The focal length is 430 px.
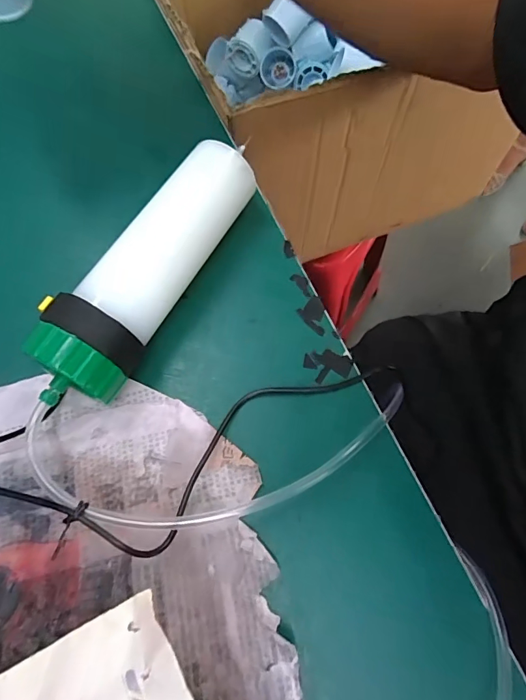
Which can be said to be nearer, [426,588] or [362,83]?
[426,588]

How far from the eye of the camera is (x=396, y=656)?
0.749 feet

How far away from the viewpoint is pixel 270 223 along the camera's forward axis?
325 millimetres

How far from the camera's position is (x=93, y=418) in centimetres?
27.2

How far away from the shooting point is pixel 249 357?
11.51 inches

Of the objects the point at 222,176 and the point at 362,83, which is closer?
the point at 222,176

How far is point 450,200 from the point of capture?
2.084 feet

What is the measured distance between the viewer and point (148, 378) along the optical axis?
11.14 inches

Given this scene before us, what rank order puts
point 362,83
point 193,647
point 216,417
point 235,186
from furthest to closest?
point 362,83
point 235,186
point 216,417
point 193,647

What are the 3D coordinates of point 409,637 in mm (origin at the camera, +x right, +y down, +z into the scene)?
(78, 153, 233)

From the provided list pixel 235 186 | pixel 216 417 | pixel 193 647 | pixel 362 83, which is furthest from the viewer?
pixel 362 83

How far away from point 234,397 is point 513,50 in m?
0.29

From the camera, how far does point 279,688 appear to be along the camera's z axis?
21.2 cm

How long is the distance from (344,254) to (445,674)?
0.55 meters

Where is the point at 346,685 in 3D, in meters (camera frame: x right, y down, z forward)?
(0.042, 0.170, 0.222)

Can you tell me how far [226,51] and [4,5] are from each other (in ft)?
1.31

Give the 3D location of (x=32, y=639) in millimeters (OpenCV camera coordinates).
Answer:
(-118, 148, 222)

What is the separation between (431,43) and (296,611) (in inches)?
15.74

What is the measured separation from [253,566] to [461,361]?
0.33 m

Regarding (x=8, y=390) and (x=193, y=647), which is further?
(x=8, y=390)

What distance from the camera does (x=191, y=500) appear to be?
25.2cm

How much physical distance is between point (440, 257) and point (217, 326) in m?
1.12

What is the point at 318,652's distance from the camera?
22.8 centimetres
